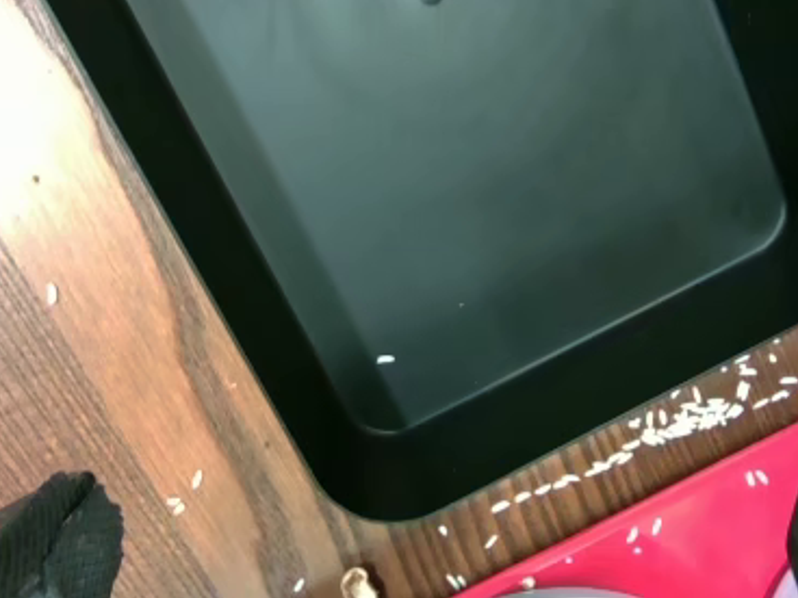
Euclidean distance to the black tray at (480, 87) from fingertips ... 15.4cm
